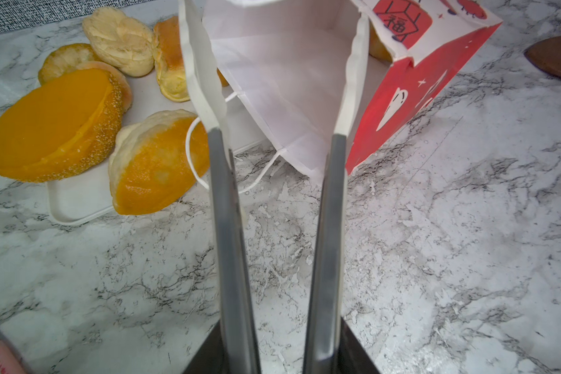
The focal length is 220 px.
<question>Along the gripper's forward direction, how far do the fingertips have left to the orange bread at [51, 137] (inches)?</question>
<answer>about 7.4 in</answer>
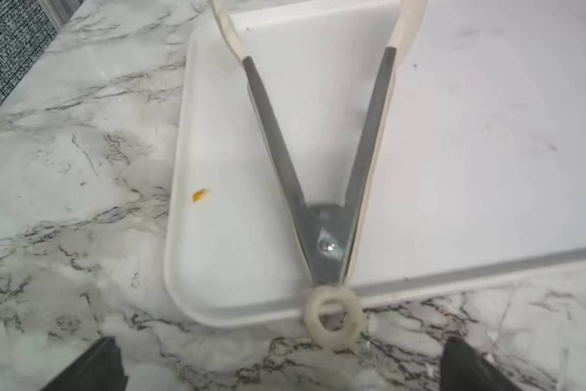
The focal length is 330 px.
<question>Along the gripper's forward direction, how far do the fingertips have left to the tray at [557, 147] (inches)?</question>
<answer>about 4.4 in</answer>
